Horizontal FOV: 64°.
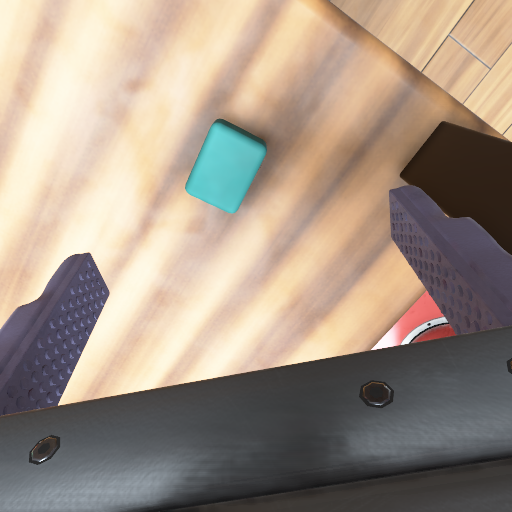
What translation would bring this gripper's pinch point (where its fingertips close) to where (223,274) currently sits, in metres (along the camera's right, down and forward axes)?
(-0.014, 0.016, 0.096)

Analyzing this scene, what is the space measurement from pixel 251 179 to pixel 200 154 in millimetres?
28

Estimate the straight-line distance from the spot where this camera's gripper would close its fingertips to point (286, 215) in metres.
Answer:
0.085

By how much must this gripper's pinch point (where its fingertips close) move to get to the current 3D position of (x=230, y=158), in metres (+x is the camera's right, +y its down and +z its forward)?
(-0.007, -0.043, 0.046)

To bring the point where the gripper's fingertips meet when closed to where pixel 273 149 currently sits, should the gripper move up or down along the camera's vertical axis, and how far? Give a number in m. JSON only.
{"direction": "up", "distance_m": 0.052}

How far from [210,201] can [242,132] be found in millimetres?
38

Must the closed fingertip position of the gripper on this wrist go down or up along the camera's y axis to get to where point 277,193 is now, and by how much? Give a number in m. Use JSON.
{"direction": "up", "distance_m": 0.030}

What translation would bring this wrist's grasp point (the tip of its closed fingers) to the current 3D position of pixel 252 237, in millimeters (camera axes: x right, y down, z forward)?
(4, -6, 85)

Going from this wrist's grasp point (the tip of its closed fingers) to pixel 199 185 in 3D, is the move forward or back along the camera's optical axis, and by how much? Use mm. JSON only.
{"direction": "forward", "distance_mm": 52}

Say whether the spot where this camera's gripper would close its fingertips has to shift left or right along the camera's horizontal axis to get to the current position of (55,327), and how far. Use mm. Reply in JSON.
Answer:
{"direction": "left", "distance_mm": 54}

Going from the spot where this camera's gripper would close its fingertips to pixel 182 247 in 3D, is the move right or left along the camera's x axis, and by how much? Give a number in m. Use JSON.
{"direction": "left", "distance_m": 0.038}

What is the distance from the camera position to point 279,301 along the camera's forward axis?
256mm

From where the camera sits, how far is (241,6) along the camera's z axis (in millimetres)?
188

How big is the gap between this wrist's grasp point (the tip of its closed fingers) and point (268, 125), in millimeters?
87

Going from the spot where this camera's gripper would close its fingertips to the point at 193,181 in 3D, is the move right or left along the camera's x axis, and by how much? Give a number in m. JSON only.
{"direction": "left", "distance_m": 0.026}

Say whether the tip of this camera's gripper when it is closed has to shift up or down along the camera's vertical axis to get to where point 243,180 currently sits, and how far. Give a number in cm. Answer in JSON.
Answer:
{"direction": "up", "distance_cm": 3.3}

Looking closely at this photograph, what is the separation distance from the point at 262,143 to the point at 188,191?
4.4 centimetres

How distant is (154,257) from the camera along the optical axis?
0.244 meters

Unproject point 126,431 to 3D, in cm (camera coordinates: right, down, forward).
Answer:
(-2.0, 2.7, 6.1)

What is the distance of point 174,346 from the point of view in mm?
272
